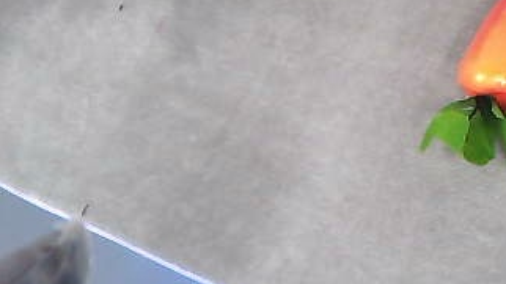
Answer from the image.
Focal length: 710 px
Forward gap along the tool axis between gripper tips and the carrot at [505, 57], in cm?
24.5
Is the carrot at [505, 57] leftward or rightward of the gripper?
right
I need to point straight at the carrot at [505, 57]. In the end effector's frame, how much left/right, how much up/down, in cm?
right 9.0; down 4.0
